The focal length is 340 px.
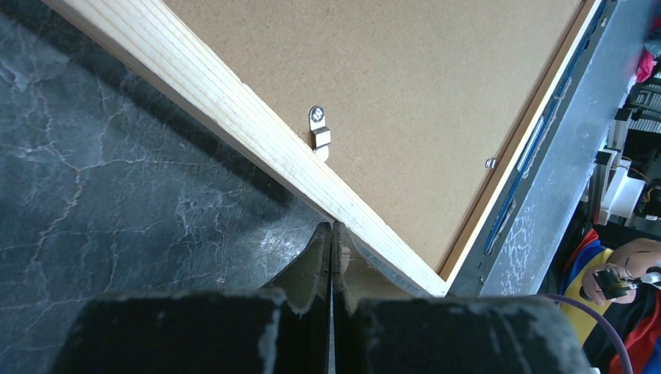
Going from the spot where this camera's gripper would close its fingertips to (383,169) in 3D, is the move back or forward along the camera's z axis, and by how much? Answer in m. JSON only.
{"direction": "forward", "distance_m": 0.027}

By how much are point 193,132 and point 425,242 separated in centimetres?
17.3

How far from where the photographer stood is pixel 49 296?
0.313 feet

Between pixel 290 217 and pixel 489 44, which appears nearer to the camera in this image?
pixel 290 217

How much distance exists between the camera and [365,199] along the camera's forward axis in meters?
0.173

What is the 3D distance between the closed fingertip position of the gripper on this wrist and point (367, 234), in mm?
23

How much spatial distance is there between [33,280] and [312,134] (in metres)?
0.097

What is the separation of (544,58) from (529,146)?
98 millimetres

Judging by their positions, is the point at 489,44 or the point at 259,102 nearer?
the point at 259,102

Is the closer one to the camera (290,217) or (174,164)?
(174,164)

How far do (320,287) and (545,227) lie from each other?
0.604 metres

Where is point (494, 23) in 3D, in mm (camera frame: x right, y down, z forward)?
(103, -107, 218)

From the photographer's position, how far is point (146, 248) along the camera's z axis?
0.111 m

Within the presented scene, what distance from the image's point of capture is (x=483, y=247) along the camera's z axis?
35.8 cm

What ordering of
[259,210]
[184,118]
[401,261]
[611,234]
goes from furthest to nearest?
[611,234] > [401,261] > [259,210] > [184,118]

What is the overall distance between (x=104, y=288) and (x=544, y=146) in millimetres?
450

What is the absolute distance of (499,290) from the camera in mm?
469

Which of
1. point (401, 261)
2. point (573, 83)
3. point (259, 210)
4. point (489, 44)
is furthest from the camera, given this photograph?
point (573, 83)

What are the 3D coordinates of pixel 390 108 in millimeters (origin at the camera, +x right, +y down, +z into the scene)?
(27, -39, 165)

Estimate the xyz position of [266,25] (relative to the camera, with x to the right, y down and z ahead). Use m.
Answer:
(-0.022, -0.052, 0.107)

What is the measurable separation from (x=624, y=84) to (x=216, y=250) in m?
0.904

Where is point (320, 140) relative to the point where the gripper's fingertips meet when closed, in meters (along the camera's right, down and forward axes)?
(-0.004, -0.038, -0.014)

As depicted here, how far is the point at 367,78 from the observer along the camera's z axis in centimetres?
14.7

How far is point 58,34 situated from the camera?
0.080 meters

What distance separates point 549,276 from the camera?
0.911m

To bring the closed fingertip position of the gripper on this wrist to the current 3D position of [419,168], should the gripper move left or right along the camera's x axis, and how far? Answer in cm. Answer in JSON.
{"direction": "right", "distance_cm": 5.2}

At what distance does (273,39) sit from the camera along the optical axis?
0.110 meters
